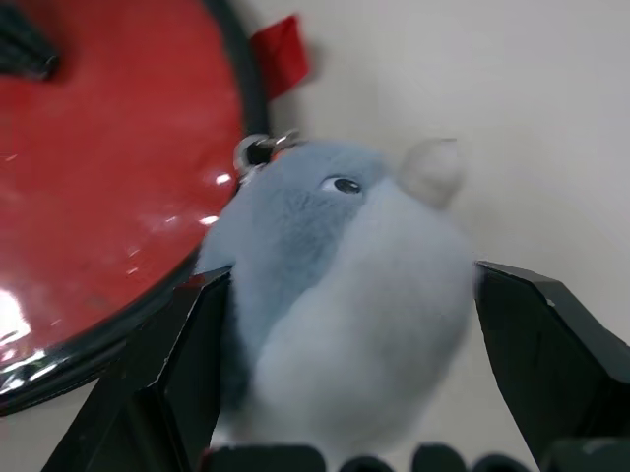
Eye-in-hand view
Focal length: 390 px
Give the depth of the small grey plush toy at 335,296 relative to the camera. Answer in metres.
0.081 m.

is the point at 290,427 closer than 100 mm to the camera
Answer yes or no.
Yes.

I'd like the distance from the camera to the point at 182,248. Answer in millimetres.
130 mm.

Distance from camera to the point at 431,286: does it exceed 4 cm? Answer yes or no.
Yes.

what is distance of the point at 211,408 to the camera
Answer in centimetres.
7.6 cm.

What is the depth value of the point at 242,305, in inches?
3.3 in.

